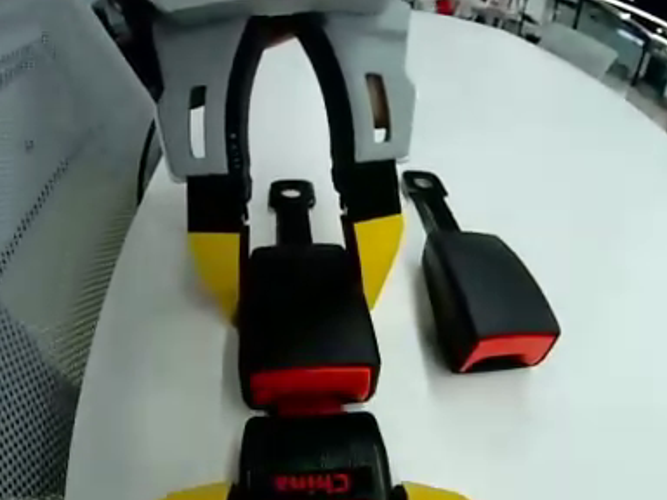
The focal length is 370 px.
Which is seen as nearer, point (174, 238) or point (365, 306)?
point (365, 306)

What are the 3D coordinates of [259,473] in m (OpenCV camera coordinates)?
(-0.022, 0.069, 0.097)

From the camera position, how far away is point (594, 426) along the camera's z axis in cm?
14.2

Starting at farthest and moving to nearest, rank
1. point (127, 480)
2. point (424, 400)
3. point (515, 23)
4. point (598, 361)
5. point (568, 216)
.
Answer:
point (515, 23), point (568, 216), point (598, 361), point (424, 400), point (127, 480)

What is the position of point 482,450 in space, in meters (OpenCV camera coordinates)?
(0.067, 0.084, 0.135)

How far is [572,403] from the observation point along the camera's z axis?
0.15 m

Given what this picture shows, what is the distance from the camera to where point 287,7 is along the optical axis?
0.11m

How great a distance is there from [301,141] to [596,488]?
0.32 m

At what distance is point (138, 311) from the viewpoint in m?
0.17

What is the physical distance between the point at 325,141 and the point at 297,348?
222 millimetres

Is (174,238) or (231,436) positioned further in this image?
(174,238)

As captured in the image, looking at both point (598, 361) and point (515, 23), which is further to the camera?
point (515, 23)

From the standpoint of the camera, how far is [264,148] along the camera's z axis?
0.30 meters

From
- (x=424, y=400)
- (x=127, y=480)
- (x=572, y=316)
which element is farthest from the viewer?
(x=572, y=316)

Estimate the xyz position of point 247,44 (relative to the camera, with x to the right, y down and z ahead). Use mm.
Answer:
(-31, -81, 124)

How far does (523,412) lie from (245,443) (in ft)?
0.42

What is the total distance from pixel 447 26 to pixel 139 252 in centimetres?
122.8

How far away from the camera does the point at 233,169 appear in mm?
140

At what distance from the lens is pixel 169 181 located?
257mm

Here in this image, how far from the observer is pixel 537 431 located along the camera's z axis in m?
0.14

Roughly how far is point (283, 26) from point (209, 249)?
103 mm

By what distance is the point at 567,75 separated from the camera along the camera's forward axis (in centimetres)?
83.6

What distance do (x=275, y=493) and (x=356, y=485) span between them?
2.6cm
